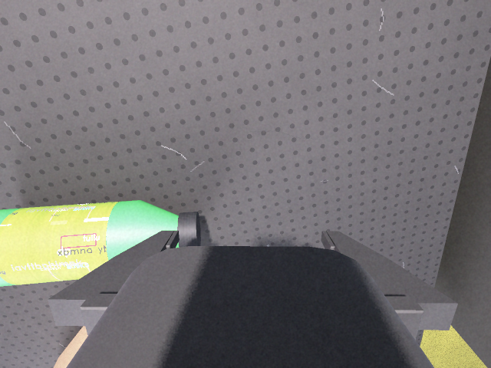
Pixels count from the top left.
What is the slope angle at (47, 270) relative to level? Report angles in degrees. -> 1°
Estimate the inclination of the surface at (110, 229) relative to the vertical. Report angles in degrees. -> 39°
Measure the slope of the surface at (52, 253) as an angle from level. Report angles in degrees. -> 25°
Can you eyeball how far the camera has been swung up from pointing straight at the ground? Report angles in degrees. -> 29°
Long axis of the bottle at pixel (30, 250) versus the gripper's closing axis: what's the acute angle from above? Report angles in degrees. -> 0°
